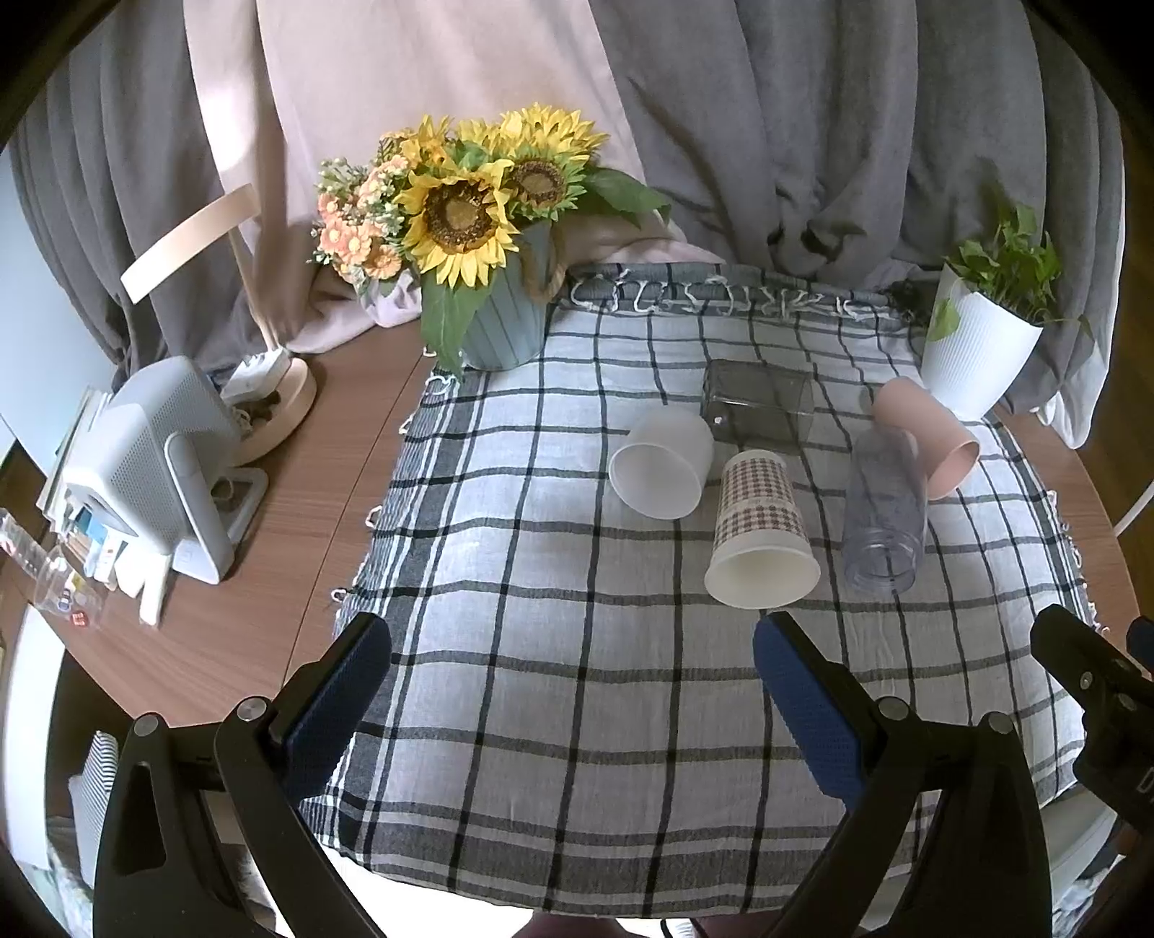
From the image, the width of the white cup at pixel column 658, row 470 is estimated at 63 mm.
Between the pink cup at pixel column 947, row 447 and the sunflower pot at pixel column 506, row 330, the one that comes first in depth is the pink cup.
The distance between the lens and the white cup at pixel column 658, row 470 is 301 mm.
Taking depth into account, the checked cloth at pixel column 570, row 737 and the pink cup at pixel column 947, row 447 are 364 mm apart.
